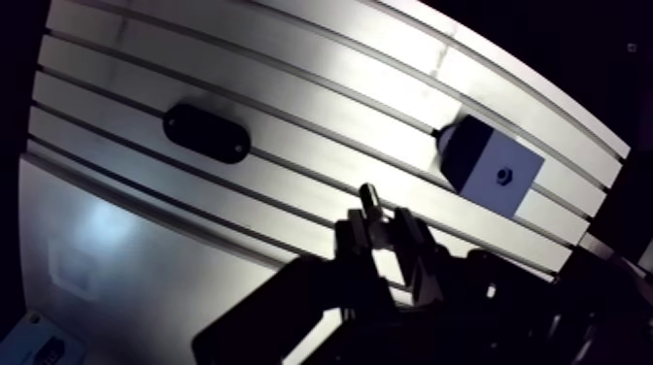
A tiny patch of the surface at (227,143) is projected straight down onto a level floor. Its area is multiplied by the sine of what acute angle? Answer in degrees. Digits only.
71
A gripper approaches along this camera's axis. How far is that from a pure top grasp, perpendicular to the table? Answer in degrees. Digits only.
19
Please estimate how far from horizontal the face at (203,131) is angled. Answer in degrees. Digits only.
35
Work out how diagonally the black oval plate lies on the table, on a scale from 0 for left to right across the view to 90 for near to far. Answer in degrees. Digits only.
26
